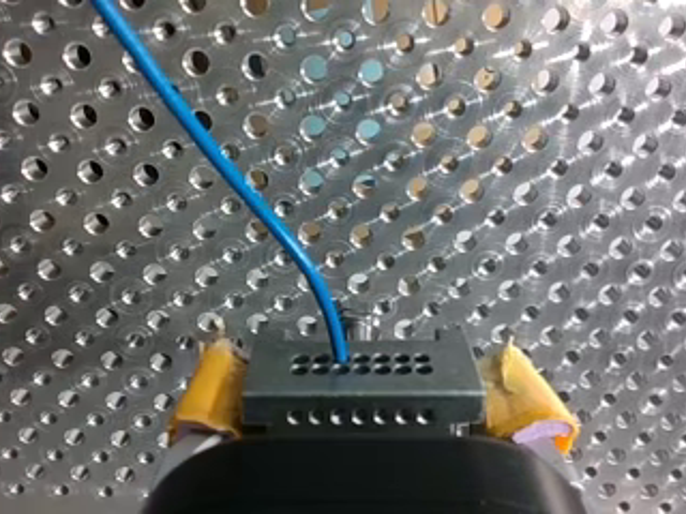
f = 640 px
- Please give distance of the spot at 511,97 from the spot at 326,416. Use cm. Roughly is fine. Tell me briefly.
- About 16 centimetres, straight-line.
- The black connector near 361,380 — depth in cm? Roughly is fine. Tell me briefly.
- Its depth is about 11 centimetres.
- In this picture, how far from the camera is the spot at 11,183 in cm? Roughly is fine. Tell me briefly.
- Estimated at 24 centimetres.
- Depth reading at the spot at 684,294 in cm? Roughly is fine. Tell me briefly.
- Close to 26 centimetres.
